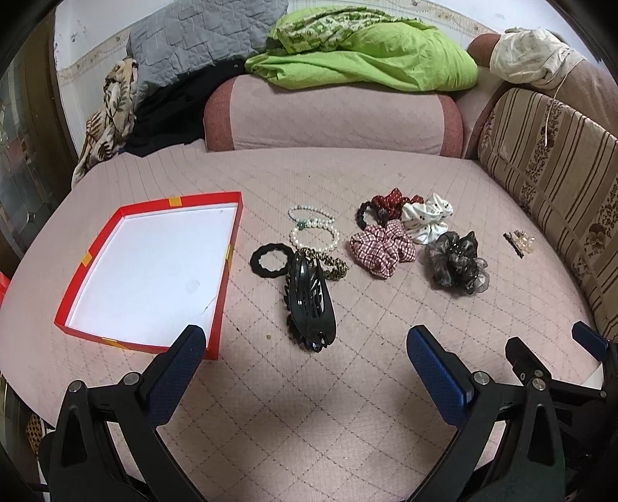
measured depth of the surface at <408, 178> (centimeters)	46.4
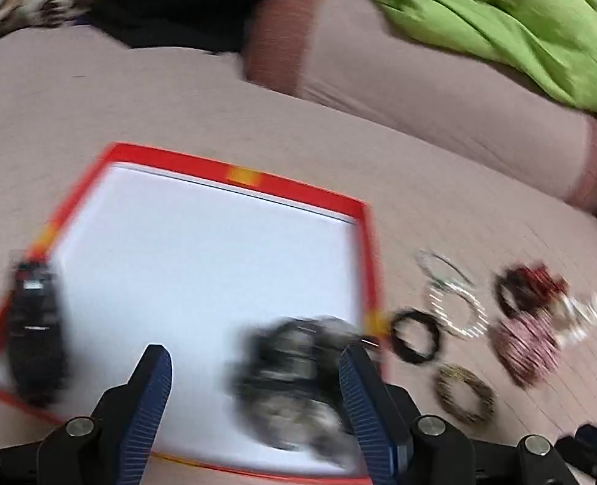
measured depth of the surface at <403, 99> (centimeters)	59.6
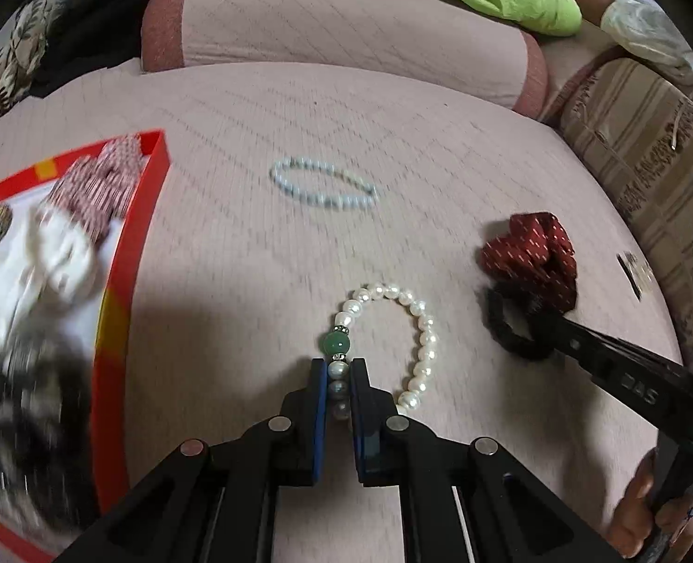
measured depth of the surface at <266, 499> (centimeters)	5.0
